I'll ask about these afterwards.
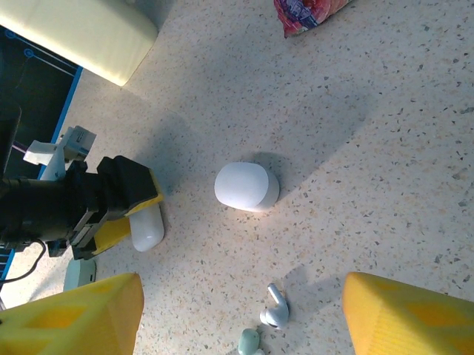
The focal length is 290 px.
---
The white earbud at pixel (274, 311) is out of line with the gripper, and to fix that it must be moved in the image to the left.
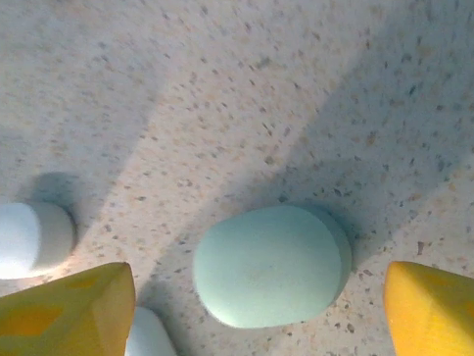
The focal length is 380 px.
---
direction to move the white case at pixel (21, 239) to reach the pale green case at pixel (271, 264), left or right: right
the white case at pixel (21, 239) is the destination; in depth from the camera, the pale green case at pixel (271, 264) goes farther
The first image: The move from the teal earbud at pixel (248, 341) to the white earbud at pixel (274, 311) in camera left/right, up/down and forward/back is 0.019 m to the right, 0.027 m up and 0.008 m back.
